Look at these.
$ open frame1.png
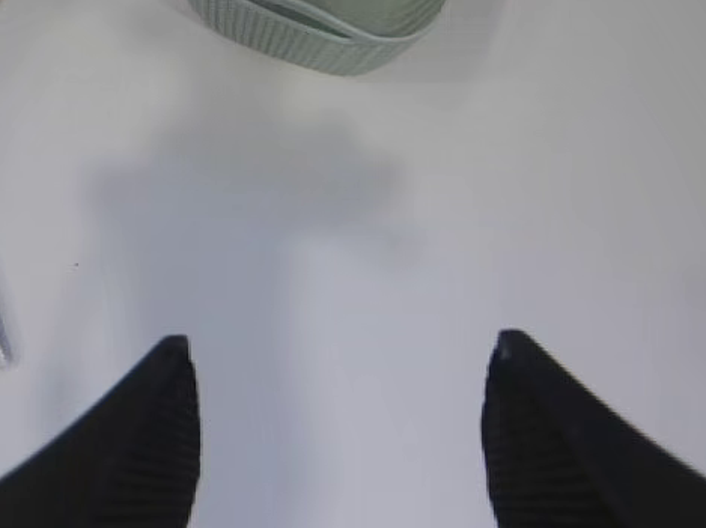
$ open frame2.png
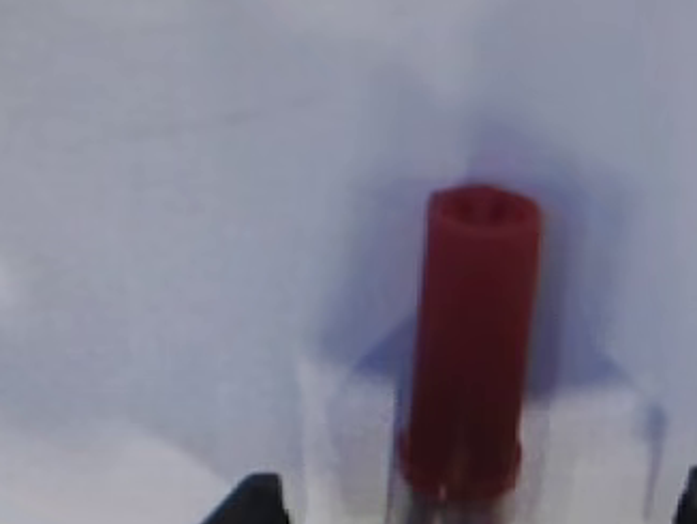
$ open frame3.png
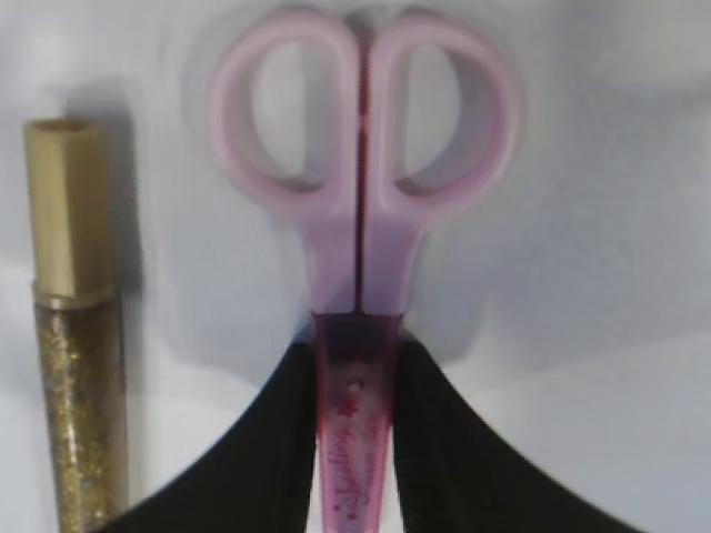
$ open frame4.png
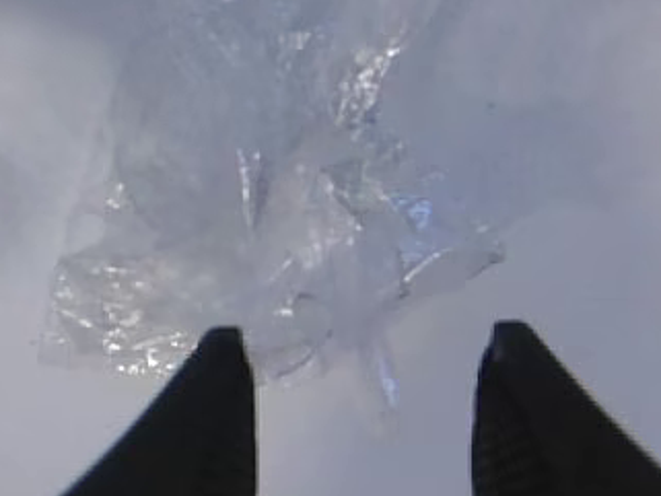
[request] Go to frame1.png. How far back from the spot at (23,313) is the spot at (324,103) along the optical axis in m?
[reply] 0.059
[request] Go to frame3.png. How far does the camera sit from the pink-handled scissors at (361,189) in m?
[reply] 0.100
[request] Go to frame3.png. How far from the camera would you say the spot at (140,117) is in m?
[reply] 0.096
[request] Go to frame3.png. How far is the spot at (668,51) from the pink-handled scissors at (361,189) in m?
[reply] 0.056
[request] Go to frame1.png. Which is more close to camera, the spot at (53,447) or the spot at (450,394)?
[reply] spot at (53,447)
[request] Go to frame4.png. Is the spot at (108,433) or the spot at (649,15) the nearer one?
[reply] spot at (649,15)
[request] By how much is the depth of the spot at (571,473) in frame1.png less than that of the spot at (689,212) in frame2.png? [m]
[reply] 0.021
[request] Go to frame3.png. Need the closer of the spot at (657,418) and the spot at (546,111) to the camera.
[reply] spot at (546,111)
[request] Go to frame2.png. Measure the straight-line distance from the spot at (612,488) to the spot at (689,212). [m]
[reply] 0.038
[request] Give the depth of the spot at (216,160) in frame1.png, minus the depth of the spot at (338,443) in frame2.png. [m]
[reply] 0.299
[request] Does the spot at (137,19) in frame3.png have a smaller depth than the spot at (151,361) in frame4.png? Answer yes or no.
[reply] Yes.
